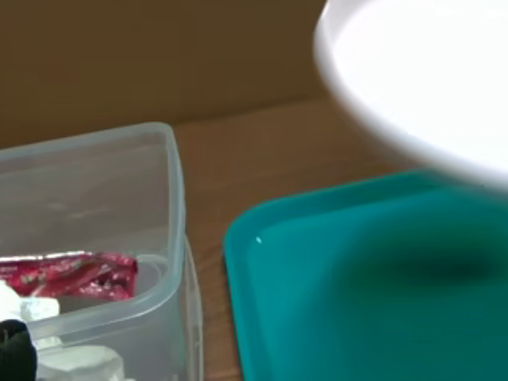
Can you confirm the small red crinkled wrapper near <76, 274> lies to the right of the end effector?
Nope

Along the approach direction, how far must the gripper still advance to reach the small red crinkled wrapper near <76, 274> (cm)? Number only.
19.4

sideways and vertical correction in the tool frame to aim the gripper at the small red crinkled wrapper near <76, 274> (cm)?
left by 13.2; down by 13.4

